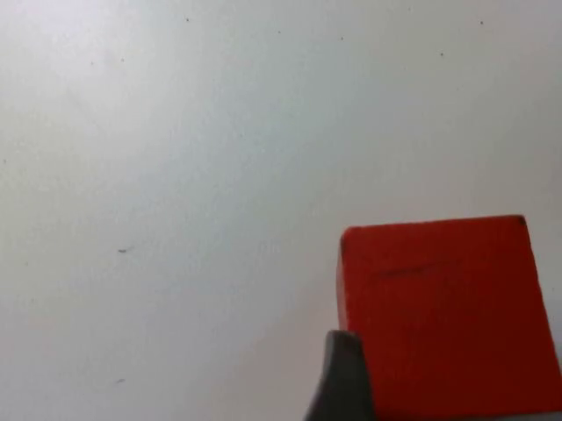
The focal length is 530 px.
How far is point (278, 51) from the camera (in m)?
0.23
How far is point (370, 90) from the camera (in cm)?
21.8
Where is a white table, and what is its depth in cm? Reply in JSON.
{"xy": [176, 175], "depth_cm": 20.9}
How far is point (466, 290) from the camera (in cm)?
12.9
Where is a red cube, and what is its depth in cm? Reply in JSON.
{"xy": [439, 307], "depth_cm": 12.8}
